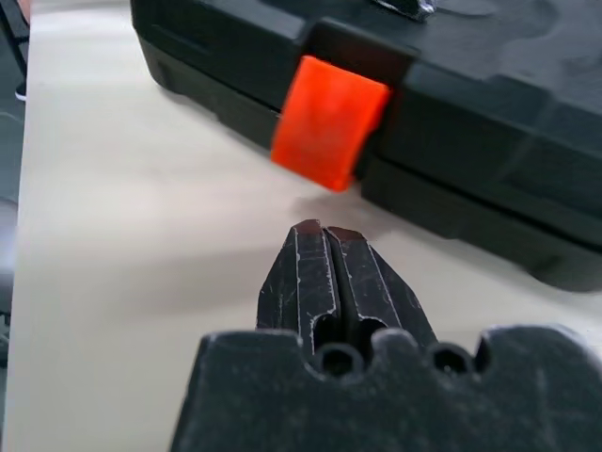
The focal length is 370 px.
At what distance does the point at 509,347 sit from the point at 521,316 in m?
0.087

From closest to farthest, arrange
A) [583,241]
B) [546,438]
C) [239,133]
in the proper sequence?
[546,438], [583,241], [239,133]

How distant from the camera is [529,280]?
0.447 feet

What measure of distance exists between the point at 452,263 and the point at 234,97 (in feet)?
0.348

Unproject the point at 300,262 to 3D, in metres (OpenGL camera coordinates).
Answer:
(0.001, -0.008, -0.075)

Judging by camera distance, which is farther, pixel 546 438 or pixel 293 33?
pixel 293 33

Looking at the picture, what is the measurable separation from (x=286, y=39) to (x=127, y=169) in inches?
3.32

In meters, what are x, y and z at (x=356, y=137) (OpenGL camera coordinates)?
(0.018, 0.026, -0.110)

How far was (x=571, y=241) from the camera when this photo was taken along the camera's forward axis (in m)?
0.114

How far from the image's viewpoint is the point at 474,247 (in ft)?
0.461

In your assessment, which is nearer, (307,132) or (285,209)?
(307,132)

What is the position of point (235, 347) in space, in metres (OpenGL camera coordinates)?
(-0.009, -0.019, -0.058)

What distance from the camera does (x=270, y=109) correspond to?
5.40 inches

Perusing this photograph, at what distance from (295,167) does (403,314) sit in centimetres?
7.2

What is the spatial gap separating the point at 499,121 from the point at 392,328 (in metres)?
0.068

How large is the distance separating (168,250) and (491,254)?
0.391 feet

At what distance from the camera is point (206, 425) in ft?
0.156

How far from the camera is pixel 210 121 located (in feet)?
0.580

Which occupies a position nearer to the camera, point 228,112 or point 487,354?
point 487,354

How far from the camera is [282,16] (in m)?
0.117

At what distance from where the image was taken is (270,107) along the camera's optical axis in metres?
0.137

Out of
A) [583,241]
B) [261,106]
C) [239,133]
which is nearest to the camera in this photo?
[583,241]

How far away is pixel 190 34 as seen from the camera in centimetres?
14.1
